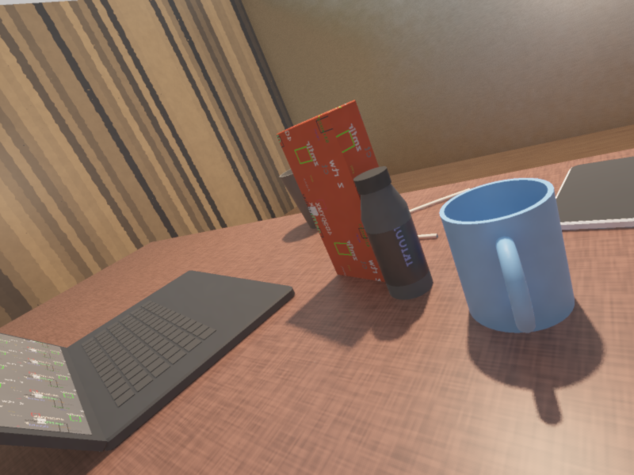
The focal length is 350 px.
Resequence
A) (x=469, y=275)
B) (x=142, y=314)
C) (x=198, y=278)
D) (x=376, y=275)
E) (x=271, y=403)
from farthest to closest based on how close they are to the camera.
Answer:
(x=198, y=278), (x=142, y=314), (x=376, y=275), (x=271, y=403), (x=469, y=275)

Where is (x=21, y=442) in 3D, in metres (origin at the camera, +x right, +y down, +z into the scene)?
(-0.214, 0.149, 0.251)

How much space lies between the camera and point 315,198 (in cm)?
37.3

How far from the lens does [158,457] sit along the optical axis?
10.31 inches

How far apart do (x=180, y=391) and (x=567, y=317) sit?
1.055ft

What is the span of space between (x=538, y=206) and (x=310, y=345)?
0.21m

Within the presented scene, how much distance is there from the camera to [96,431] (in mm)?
297

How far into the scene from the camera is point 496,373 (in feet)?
0.69

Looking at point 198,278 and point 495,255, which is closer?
point 495,255

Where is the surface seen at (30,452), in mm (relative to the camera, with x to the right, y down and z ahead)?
(-279, 209, 337)

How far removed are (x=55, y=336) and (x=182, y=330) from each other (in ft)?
1.37

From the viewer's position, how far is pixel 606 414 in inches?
6.58

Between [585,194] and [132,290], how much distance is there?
0.79 metres

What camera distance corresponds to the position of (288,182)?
0.59 m

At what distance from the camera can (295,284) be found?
44.2cm

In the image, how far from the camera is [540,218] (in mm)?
203

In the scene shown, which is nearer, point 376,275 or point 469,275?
point 469,275

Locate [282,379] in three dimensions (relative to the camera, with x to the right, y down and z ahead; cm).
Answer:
(-2.8, 11.7, 28.6)

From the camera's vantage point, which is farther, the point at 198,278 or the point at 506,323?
the point at 198,278

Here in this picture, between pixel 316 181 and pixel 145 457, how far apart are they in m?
0.28

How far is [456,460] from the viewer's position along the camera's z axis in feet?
0.58

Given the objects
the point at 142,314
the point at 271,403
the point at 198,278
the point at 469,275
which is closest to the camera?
the point at 469,275

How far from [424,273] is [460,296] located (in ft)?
0.12
